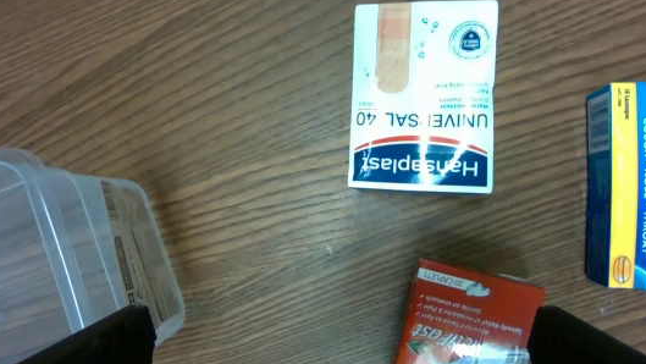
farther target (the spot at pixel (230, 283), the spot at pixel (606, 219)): The spot at pixel (230, 283)
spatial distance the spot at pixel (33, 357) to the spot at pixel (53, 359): 5 mm
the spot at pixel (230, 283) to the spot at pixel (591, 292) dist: 230 mm
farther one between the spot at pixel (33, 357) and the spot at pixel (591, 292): The spot at pixel (591, 292)
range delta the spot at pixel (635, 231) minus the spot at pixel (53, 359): 136 mm
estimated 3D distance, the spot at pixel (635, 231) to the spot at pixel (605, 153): 45 mm
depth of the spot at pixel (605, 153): 214 mm
